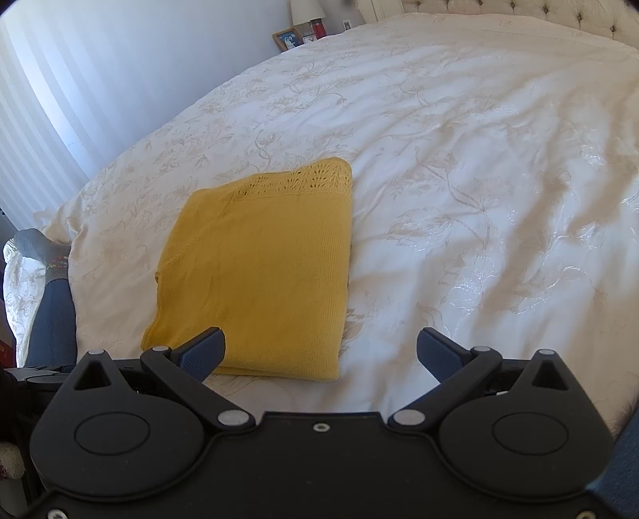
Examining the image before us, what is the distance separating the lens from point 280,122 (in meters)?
0.496

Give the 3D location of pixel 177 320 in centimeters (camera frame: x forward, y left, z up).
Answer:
(25.4, 13.8, -5.5)

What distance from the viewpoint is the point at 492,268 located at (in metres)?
0.199

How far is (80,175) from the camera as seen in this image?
106.7 centimetres

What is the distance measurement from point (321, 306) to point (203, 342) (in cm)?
11.6

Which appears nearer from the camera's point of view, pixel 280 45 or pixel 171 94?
pixel 171 94

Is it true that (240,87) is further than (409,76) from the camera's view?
Yes

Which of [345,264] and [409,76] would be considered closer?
[345,264]

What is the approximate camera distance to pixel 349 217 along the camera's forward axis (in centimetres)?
26.8

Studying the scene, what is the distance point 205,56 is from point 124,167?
3.551ft

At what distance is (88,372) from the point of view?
0.065 meters

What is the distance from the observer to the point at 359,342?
0.653 feet

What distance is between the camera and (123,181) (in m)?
0.570

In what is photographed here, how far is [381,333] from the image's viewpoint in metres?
0.198

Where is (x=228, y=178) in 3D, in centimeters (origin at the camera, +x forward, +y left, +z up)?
(42.4, 14.4, 12.7)

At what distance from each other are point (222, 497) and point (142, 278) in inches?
14.48

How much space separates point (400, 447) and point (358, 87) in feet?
1.910

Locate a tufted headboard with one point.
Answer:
(519, 12)
